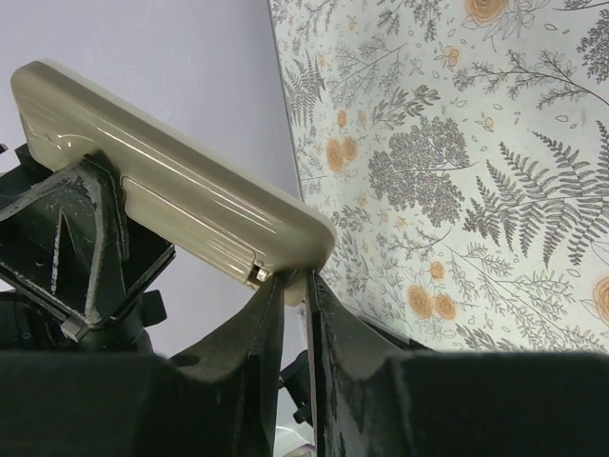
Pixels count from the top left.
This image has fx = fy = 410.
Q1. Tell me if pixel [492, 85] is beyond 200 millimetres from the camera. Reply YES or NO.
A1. YES

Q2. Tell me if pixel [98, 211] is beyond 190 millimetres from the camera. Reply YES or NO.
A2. NO

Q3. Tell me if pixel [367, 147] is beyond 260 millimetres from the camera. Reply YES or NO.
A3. YES

